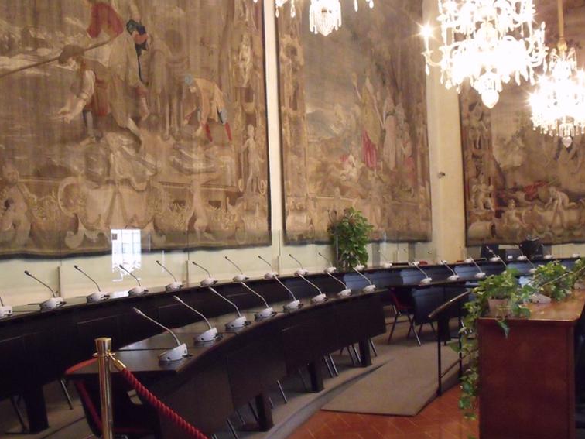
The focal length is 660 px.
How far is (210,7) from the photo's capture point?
1068 centimetres

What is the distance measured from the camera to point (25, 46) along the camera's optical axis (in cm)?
741

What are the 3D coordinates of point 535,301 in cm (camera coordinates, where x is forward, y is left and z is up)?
(539, -196, -66)

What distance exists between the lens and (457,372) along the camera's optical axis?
7.82 m

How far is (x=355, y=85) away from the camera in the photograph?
15.4 m

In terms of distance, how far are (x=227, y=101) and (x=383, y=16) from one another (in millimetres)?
7869

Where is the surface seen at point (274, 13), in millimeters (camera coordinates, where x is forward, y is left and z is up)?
(12490, 343, 3871)

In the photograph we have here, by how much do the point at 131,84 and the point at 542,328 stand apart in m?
6.43

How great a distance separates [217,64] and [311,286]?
12.8ft

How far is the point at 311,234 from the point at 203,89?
393 cm

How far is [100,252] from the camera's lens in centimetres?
824

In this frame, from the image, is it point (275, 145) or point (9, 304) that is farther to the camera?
point (275, 145)

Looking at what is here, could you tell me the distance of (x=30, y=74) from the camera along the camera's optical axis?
745 centimetres

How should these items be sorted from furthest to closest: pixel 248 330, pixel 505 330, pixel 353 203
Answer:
pixel 353 203 > pixel 248 330 > pixel 505 330

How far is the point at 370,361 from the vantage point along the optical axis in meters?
8.45

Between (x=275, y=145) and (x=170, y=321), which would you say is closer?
(x=170, y=321)

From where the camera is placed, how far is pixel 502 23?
799 cm

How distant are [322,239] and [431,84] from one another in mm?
8958

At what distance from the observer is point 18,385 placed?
16.8 ft

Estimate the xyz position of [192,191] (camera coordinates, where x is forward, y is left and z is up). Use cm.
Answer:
(989, 150, 42)

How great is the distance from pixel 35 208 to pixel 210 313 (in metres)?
2.58

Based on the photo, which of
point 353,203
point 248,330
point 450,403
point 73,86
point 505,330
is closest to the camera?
point 505,330

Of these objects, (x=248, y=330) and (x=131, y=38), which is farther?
(x=131, y=38)
